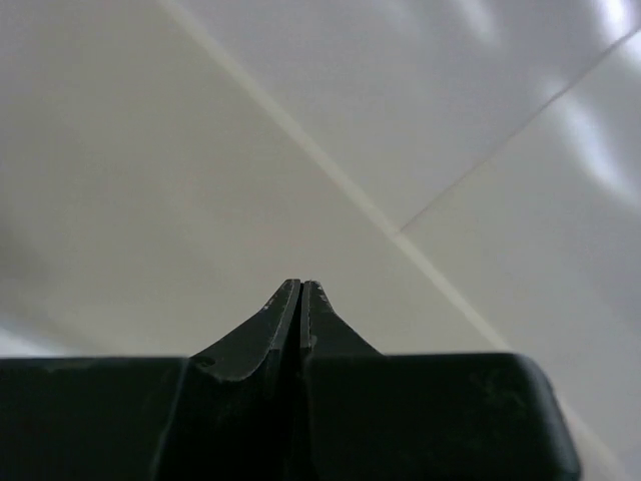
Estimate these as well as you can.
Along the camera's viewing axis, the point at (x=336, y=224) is 608 mm out.
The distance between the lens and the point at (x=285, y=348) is 86 mm.
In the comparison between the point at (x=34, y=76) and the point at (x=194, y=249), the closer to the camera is the point at (x=34, y=76).
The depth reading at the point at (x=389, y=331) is 677 mm.
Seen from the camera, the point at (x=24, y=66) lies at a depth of 473 mm.
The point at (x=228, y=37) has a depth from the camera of 496 mm.
